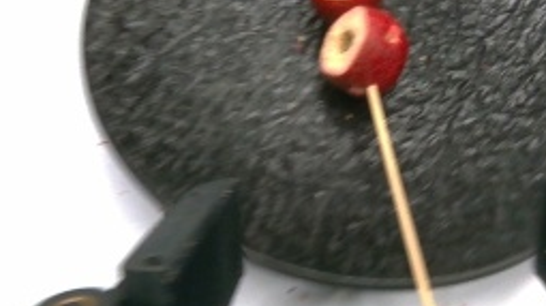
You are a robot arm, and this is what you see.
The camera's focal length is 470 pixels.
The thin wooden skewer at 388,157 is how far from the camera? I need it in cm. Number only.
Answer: 16.3
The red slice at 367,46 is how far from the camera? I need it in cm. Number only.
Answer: 16.0
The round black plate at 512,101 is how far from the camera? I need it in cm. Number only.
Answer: 18.1
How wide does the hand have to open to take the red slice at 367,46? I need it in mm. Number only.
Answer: 31
